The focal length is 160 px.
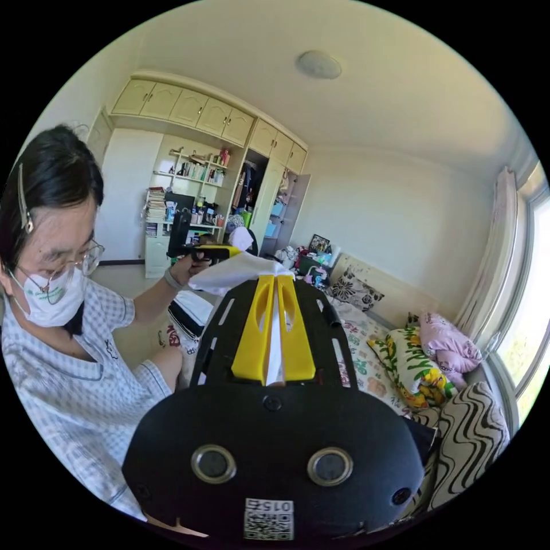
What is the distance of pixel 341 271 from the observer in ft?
8.300

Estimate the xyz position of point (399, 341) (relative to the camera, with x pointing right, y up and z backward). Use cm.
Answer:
(117.7, -58.7, -117.6)

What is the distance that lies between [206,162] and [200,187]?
490 mm

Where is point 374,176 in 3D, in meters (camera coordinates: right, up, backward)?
(1.652, 1.665, -2.028)

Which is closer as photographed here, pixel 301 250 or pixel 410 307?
pixel 410 307

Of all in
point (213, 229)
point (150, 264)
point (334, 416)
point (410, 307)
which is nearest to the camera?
point (334, 416)

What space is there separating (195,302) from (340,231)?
249.5 centimetres

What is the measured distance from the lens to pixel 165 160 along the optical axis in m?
1.975

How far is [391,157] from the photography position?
175.9 centimetres

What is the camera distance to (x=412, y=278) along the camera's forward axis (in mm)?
1751

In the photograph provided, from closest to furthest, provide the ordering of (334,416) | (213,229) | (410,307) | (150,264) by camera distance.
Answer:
(334,416) < (410,307) < (150,264) < (213,229)

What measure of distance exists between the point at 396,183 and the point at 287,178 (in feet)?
6.987

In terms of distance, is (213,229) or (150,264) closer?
(150,264)

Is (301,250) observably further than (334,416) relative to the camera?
Yes

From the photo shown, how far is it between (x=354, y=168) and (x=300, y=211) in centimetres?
137.6

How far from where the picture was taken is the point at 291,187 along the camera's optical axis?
3.229 m

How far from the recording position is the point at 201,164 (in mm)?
2344

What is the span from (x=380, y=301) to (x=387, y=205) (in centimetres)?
144.9

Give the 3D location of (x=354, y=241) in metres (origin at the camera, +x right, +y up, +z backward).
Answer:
(1.311, 0.608, -2.410)

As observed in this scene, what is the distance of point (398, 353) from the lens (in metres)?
1.069

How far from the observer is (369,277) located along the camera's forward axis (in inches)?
86.61

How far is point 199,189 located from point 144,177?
1064 mm

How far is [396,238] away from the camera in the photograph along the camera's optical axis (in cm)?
191.3
